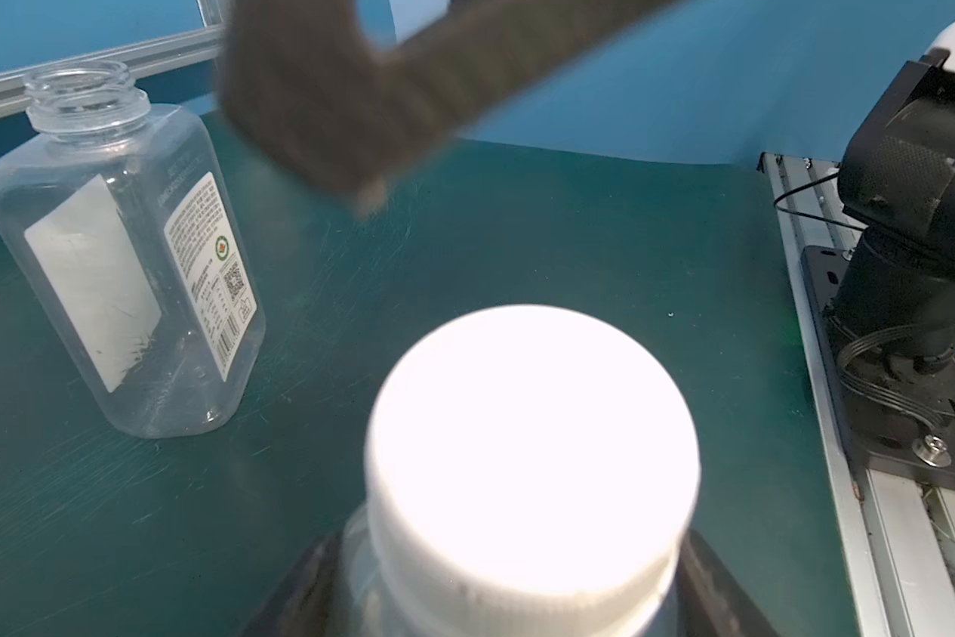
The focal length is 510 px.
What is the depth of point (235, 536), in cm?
21.3
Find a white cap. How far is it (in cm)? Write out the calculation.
Position in the image: (534, 437)
Opposite edges: (368, 487), (697, 487)
Span in pixels = 697 - 368 = 329 px
Physical span ~ 3.9 cm
Depth = focal length * physical span / span in pixels = 510 * 3.9 / 329 = 6.0 cm
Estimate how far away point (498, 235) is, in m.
0.406
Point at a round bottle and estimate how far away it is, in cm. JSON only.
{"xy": [111, 213], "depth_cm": 18.9}
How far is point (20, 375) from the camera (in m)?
0.280
